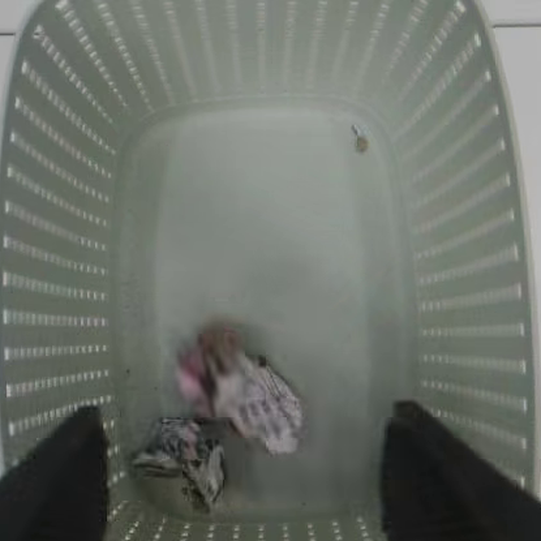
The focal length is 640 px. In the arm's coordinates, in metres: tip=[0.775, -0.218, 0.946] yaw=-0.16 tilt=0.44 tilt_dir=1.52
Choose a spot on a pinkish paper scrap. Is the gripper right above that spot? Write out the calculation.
Pinkish paper scrap: at (239, 391)
Where the gripper would land: (253, 350)
Offset right in the image ~ -0.006 m
Offset up in the image ~ -0.016 m
Image right, in the arm's axes = (cos(yaw), sin(yaw)) = (cos(-0.16), sin(-0.16)) = (0.987, -0.159)
Image up, in the arm's axes = (-sin(yaw), cos(yaw)) = (0.159, 0.987)
Move = offset right * image right + offset up * image up = -0.006 * (0.987, -0.159) + (-0.016) * (0.159, 0.987) = (-0.008, -0.015) m
Goal = tip + move = (0.775, -0.218) + (-0.008, -0.015) = (0.767, -0.233) m
Distance to move = sqrt((-0.008)**2 + (-0.015)**2) = 0.017 m
Lined up (within 0.02 m)? 0.017 < 0.02, so yes
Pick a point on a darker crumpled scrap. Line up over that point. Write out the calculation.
Darker crumpled scrap: at (181, 456)
Where the gripper would land: (253, 350)
Offset right in the image ~ -0.028 m
Offset up in the image ~ -0.040 m
Image right, in the arm's axes = (cos(yaw), sin(yaw)) = (cos(-0.16), sin(-0.16)) = (0.987, -0.159)
Image up, in the arm's axes = (-sin(yaw), cos(yaw)) = (0.159, 0.987)
Move = offset right * image right + offset up * image up = -0.028 * (0.987, -0.159) + (-0.040) * (0.159, 0.987) = (-0.034, -0.035) m
Goal = tip + move = (0.775, -0.218) + (-0.034, -0.035) = (0.741, -0.253) m
Distance to move = sqrt((-0.034)**2 + (-0.035)**2) = 0.049 m
Lined up before moving (within 0.02 m)? 0.049 >= 0.02, so no
